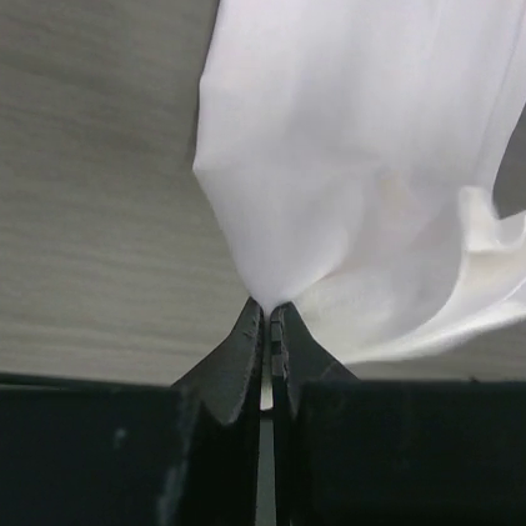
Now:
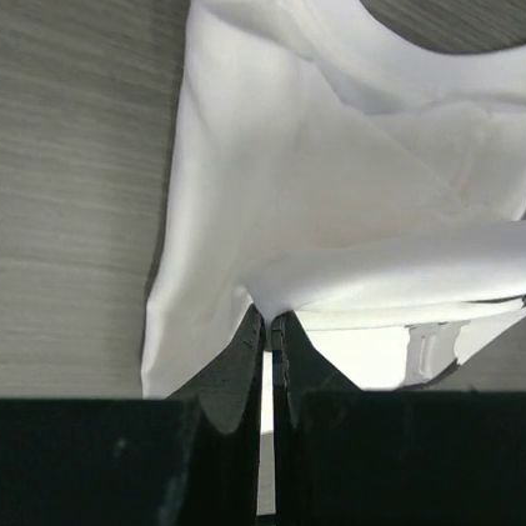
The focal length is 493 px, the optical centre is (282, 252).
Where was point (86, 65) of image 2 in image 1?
out of view
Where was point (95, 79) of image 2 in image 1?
out of view
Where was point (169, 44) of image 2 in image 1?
out of view
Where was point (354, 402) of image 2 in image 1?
on the gripper
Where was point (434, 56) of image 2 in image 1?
out of view
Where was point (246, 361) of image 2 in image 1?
on the gripper
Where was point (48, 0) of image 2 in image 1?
out of view
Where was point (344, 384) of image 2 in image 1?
on the gripper
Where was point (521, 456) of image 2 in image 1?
on the gripper
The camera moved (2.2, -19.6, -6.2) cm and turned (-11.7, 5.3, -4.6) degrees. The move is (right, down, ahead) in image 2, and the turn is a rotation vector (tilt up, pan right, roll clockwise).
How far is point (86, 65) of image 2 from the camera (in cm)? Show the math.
Match in image 1: out of view, so can't triangulate
Estimated depth ≈ 20.1 cm
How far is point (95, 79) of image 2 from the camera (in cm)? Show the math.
Match in image 1: out of view, so can't triangulate
Estimated depth ≈ 20.5 cm
